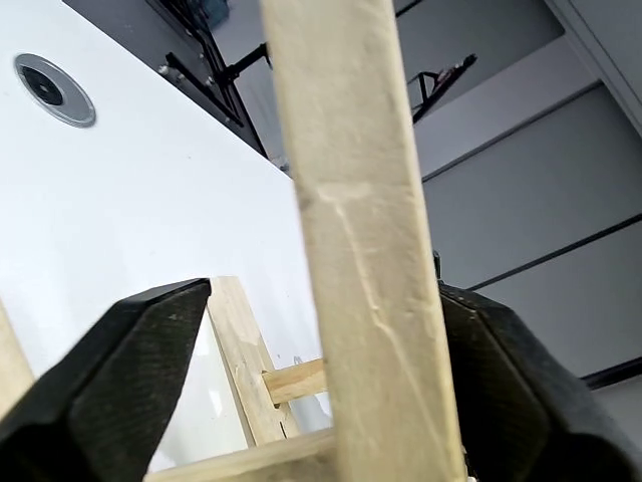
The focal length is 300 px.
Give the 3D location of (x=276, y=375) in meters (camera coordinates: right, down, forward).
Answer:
(-0.041, 0.103, 0.279)

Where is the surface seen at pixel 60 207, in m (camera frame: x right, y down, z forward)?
(-0.164, -0.035, 0.192)

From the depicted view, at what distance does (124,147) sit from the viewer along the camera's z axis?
0.272 meters

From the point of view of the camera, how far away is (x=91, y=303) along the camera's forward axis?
7.10 inches

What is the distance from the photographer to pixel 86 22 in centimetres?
30.3

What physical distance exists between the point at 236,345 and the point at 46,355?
0.471ft

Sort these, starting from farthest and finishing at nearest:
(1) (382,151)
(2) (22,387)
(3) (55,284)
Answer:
1. (3) (55,284)
2. (2) (22,387)
3. (1) (382,151)

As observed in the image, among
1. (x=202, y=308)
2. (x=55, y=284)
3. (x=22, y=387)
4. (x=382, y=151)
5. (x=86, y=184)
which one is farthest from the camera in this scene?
(x=86, y=184)

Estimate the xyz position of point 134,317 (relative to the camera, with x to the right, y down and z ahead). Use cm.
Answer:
(-3.9, 1.2, 6.5)

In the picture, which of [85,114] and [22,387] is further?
[85,114]

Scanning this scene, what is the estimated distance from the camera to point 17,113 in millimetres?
194

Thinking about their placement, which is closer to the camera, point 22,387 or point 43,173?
point 22,387

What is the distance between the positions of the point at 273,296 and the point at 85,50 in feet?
1.022

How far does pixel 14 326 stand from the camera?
0.467 feet

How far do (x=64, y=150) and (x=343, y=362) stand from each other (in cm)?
26.2

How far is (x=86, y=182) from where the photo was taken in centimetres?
21.9

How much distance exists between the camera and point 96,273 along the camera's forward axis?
0.193m

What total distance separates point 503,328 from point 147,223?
26.9 centimetres

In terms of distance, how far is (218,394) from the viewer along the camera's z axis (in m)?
0.239

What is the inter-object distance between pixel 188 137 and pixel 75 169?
0.195 metres

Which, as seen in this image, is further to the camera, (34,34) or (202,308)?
(34,34)

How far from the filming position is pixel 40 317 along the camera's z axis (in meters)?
0.154

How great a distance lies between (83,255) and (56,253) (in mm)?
15
